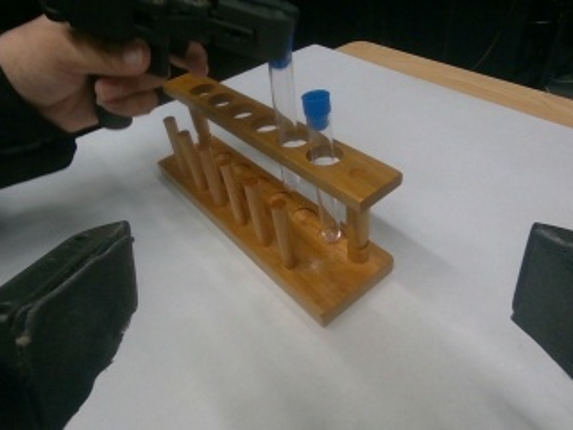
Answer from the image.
Question: Which of the point at (x=566, y=199) and the point at (x=49, y=22) is at the greater distance from the camera?
A. the point at (x=49, y=22)
B. the point at (x=566, y=199)
Answer: B. the point at (x=566, y=199)

Question: please estimate depth for the point at (x=59, y=276)
A. 2.6 in
B. 9.3 in
C. 4.9 in
Answer: A. 2.6 in

Question: Estimate how far from the lens the point at (x=468, y=124) is.
A. 15.8 in
B. 9.0 in
Answer: A. 15.8 in

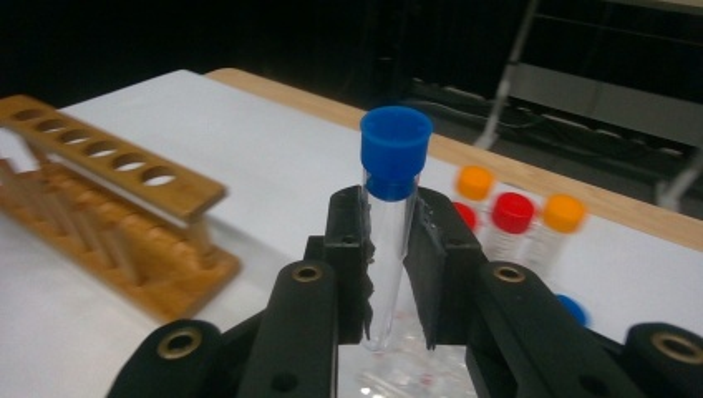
Question: Which of the point at (x=375, y=237) and the point at (x=121, y=266) is at the greater distance from the camera?
A. the point at (x=121, y=266)
B. the point at (x=375, y=237)
Answer: A. the point at (x=121, y=266)

Question: please estimate depth for the point at (x=221, y=251)
A. 2.0 in
B. 11.2 in
C. 3.5 in
D. 6.3 in
Answer: B. 11.2 in

Question: Estimate how far from the lens the point at (x=242, y=40) is.
A. 130.8 in
B. 61.8 in
C. 29.2 in
Answer: B. 61.8 in

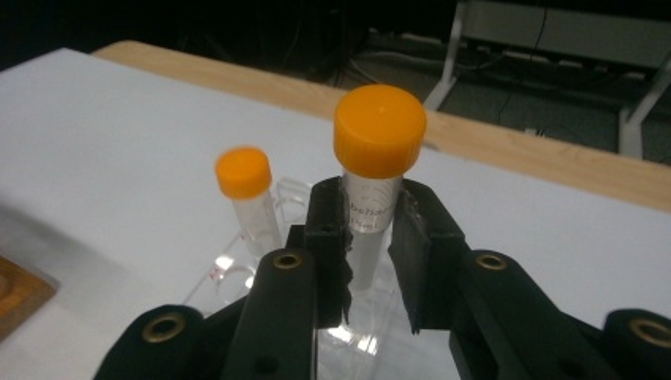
Question: Which of the point at (x=143, y=268) and the point at (x=253, y=190) is at the greater distance from the camera?
A. the point at (x=143, y=268)
B. the point at (x=253, y=190)
Answer: A. the point at (x=143, y=268)

Question: please estimate depth for the point at (x=181, y=38)
A. 112.5 in
B. 57.5 in
Answer: B. 57.5 in

Question: Estimate how far from the lens the point at (x=659, y=130) is.
A. 53.6 in
B. 117.2 in
Answer: A. 53.6 in

